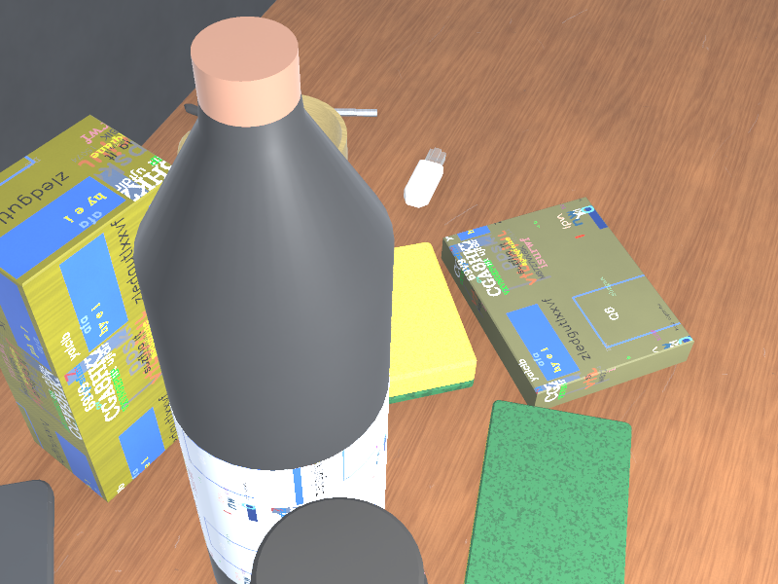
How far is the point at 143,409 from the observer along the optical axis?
0.51 meters

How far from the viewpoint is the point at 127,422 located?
50.8cm

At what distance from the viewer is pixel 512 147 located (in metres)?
0.72

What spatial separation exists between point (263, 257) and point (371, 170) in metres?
0.41

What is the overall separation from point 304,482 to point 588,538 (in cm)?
17.6

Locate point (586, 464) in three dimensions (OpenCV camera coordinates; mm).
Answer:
(102, 89, 516)

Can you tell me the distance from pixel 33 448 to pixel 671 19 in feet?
1.96

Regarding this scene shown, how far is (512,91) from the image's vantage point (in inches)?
30.04

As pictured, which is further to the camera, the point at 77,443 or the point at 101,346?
the point at 77,443

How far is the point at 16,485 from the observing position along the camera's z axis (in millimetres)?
528

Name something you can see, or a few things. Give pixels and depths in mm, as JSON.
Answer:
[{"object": "box", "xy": [82, 305], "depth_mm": 432}, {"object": "bottle", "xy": [266, 299], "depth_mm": 306}]

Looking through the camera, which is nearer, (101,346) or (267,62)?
(267,62)

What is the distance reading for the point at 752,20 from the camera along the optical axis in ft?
2.72

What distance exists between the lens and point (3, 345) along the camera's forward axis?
1.542 feet

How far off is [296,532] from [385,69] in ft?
1.60

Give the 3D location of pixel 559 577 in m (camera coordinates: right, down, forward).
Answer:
(0.081, 0.136, 0.475)

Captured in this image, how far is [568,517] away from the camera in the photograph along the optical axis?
49.6 cm

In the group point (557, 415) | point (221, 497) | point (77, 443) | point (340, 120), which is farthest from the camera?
point (340, 120)
